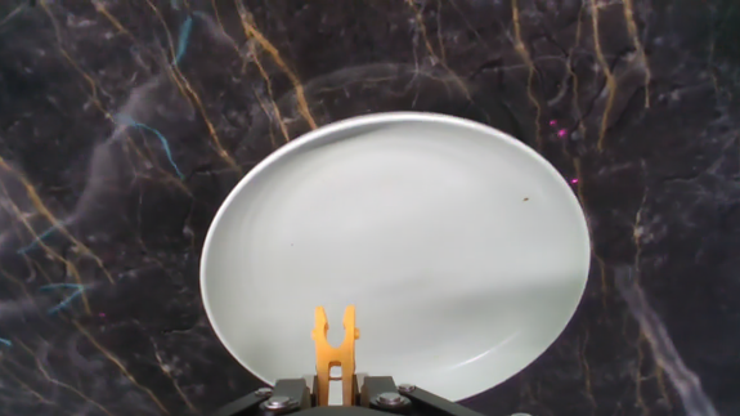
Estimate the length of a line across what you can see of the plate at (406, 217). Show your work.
Physical size ~ 19.0 cm
Edges: (207, 235), (586, 270)
Size in the image = sqrt((586 - 207)**2 + (270 - 235)**2) = 381 px
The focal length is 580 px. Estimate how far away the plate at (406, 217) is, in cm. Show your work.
Distance from the camera = focal length * physical size / size in the image = 580 * 19.0 / 381 = 28.9 cm
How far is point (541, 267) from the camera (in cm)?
31.6
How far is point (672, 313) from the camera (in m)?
0.355
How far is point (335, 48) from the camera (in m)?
0.256
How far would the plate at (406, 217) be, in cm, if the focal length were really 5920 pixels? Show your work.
Distance from the camera = focal length * physical size / size in the image = 5920 * 19.0 / 381 = 295.2 cm
